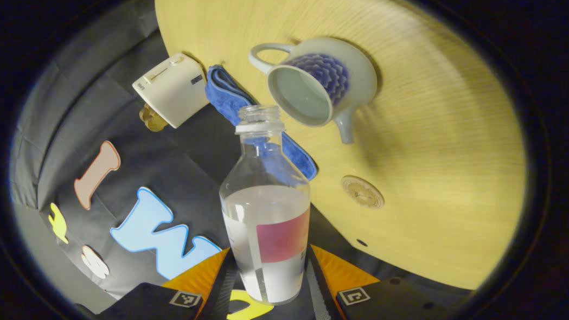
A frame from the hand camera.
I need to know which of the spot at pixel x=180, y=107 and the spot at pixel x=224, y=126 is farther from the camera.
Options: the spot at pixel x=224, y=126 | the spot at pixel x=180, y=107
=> the spot at pixel x=224, y=126
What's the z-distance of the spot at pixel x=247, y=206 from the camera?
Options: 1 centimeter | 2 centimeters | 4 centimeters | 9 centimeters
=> 9 centimeters
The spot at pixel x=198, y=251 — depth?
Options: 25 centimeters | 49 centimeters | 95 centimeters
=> 49 centimeters
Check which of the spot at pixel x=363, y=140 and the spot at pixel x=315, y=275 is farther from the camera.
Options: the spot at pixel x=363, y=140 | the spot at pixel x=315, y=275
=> the spot at pixel x=363, y=140
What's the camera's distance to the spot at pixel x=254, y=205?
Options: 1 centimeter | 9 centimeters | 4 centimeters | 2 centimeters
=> 9 centimeters
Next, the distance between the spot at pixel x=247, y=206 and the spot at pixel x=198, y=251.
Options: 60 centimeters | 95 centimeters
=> 60 centimeters
